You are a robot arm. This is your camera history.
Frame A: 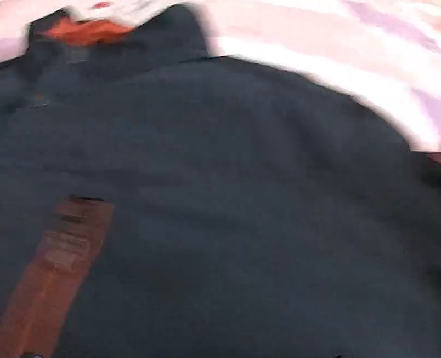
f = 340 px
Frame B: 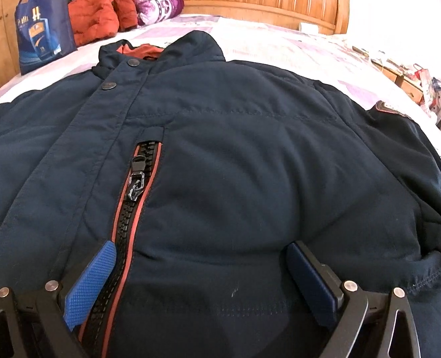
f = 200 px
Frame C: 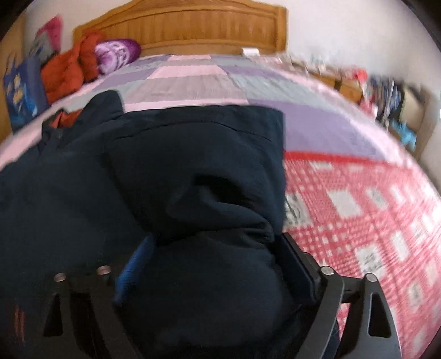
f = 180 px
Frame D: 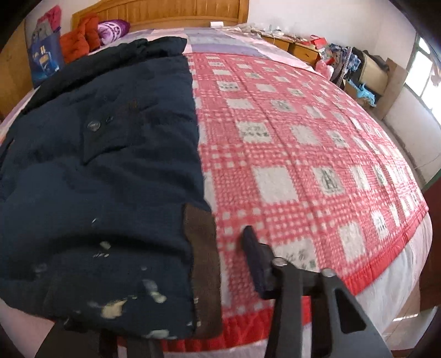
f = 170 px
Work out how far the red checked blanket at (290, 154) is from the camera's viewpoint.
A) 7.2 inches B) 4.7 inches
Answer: A
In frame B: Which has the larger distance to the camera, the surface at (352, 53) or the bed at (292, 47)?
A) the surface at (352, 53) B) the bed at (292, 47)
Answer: A
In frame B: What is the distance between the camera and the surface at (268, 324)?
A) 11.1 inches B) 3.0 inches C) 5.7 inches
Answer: B
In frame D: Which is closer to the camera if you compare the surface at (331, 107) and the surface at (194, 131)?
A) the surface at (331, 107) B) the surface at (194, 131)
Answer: B
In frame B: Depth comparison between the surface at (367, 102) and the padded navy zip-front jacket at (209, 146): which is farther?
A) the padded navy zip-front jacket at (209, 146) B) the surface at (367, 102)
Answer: B
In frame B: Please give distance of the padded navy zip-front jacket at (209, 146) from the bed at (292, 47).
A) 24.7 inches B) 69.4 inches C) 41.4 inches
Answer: A
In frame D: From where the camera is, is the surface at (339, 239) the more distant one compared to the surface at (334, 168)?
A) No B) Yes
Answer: A
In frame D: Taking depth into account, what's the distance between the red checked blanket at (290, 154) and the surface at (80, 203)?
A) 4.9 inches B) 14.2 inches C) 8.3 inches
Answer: C
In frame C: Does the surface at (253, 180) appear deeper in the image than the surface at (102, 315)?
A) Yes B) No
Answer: A
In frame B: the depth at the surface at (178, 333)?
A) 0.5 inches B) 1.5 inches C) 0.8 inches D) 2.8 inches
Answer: D
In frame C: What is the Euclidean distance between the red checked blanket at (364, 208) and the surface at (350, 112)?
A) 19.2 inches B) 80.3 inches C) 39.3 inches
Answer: A
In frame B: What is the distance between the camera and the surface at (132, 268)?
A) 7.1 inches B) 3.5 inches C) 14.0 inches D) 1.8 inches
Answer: B
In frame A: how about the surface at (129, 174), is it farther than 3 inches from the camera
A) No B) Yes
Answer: B
